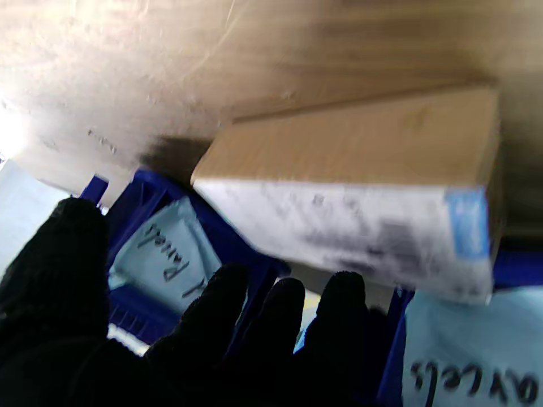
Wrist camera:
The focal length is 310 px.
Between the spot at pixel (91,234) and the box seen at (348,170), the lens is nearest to the spot at pixel (91,234).
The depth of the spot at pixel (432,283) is 134 mm.
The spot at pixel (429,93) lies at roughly 117 mm from the camera.
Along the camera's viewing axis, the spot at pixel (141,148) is 271 mm out.
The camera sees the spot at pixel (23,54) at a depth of 224 mm.
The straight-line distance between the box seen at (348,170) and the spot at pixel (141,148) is 221 mm.
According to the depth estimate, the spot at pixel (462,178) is 87 mm from the camera.
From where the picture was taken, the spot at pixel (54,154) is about 443 mm away.
